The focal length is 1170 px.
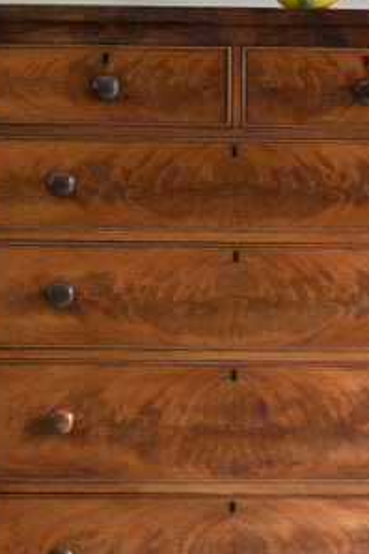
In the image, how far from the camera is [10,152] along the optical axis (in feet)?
8.12

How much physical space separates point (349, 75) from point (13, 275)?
2.72 feet

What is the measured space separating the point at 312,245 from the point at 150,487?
0.62 meters

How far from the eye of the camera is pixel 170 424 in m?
2.48

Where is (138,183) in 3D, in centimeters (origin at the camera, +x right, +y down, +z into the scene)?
(-10, -20, 247)

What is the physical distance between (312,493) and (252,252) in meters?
0.52

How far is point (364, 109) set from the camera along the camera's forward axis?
247 cm

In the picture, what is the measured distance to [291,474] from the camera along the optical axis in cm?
248

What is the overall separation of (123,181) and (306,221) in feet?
1.30

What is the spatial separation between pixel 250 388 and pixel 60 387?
40 centimetres

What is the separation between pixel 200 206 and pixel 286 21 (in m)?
0.43

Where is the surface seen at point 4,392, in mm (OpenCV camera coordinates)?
(-380, 244, 2490)

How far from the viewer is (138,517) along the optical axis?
2.48 m

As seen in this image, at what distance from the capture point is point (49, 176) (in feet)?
8.11

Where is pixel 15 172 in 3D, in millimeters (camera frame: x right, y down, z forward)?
(-357, -221, 2476)

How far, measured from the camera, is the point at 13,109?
2.47 m

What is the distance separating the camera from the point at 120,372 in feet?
8.15

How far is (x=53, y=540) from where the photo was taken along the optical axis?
2484 millimetres
